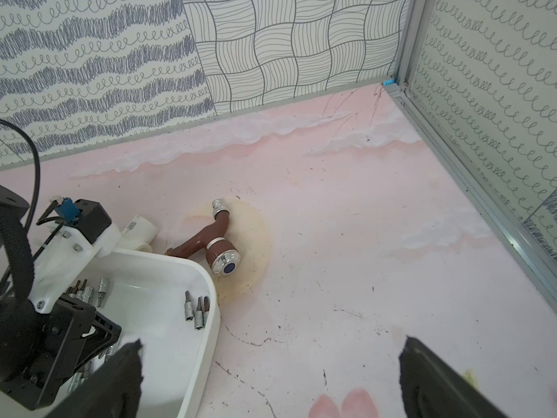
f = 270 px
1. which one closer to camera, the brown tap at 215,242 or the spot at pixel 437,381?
the spot at pixel 437,381
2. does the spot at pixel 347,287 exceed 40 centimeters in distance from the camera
no
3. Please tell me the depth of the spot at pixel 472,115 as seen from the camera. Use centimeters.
about 44.8 centimeters
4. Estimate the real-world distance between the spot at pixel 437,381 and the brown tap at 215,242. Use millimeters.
about 290 millimeters
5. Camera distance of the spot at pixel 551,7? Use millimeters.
about 303 millimeters
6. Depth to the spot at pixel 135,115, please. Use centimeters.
about 52.5 centimeters
